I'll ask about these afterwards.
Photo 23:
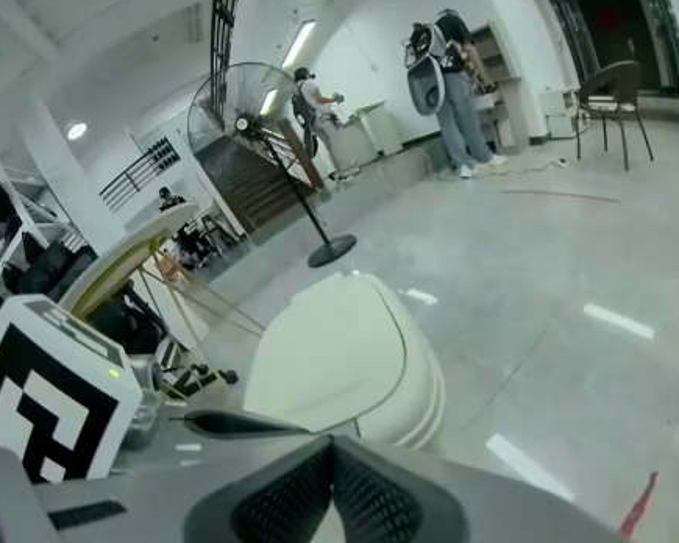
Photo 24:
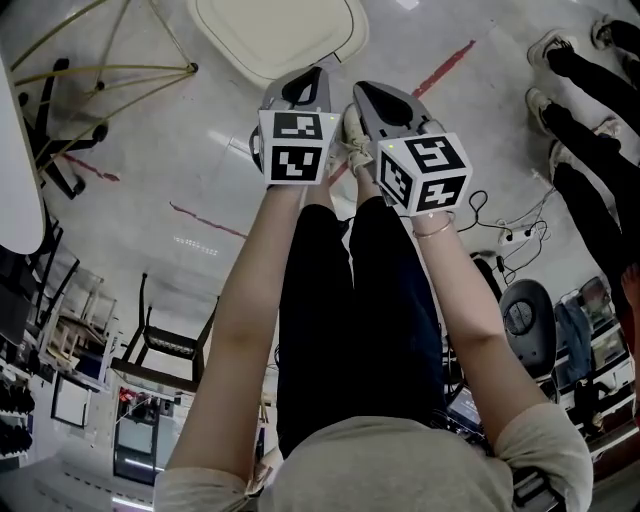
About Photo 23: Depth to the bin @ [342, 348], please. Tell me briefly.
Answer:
0.24 m from the camera.
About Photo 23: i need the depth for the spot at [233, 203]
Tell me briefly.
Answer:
Depth: 3.51 m.
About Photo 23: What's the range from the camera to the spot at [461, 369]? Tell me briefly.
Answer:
Looks like 0.55 m.
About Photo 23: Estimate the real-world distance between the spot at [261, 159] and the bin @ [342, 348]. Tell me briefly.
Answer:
Roughly 4.18 m.
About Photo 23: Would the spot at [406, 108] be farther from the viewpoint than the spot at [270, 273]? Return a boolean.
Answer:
true
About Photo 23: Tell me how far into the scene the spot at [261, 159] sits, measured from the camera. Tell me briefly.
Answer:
About 3.73 m.
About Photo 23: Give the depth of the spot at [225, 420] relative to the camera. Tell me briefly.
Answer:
About 0.13 m.
